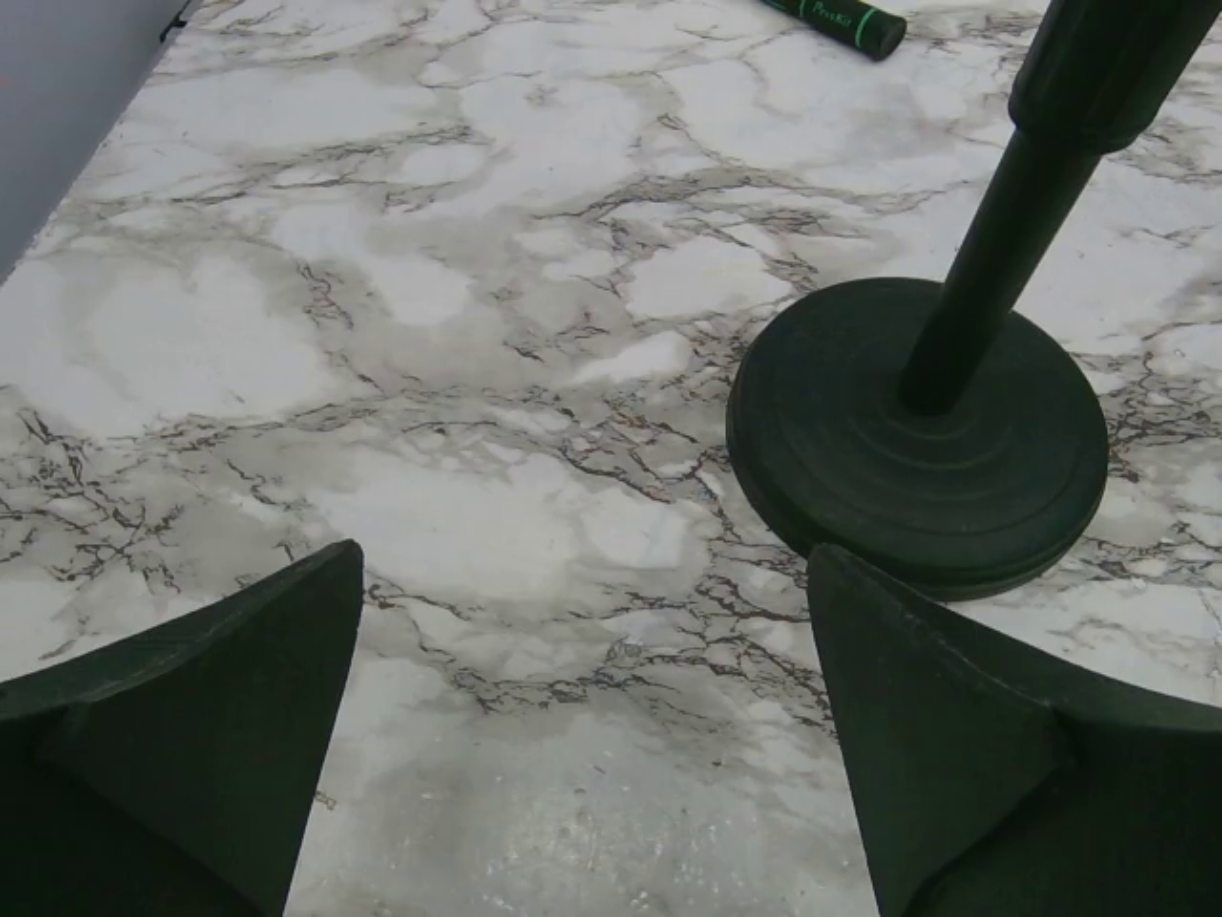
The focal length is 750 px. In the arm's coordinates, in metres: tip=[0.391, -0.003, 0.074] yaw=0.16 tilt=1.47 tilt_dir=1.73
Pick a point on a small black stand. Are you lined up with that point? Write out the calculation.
Small black stand: pixel (913, 428)
Where the gripper would land if lowered vertically: (598, 664)
Gap right in the picture ≈ 0.090 m
Gap up in the picture ≈ 0.059 m
Picture right, in the arm's axes = (cos(yaw), sin(yaw)) = (cos(0.16), sin(0.16)) = (0.987, 0.159)
Picture up, in the arm's axes = (-sin(yaw), cos(yaw)) = (-0.159, 0.987)
Move = gap right × picture right + gap up × picture up = 0.090 × (0.987, 0.159) + 0.059 × (-0.159, 0.987) = (0.079, 0.073) m
Goal = tip + move = (0.391, -0.003) + (0.079, 0.073) = (0.470, 0.070) m
Distance to move = √(0.079² + 0.073²) = 0.108 m
Lined up (within 0.02 m)? 0.108 ≥ 0.02, so no
